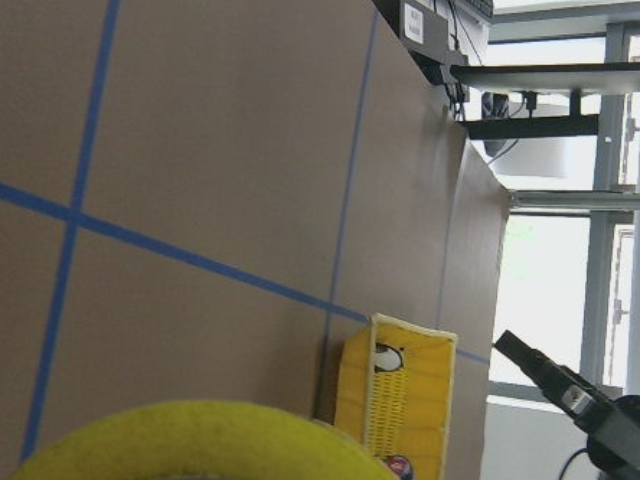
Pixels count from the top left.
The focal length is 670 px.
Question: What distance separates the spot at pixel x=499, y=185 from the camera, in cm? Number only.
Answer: 148.4

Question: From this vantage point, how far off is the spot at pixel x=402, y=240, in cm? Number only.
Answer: 101.5

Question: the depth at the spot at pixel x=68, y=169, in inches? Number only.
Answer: 19.2

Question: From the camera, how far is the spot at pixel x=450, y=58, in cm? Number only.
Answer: 127.9

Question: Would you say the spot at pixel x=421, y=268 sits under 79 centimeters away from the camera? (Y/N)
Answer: N.

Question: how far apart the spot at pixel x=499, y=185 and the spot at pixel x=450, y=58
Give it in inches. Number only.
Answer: 13.3

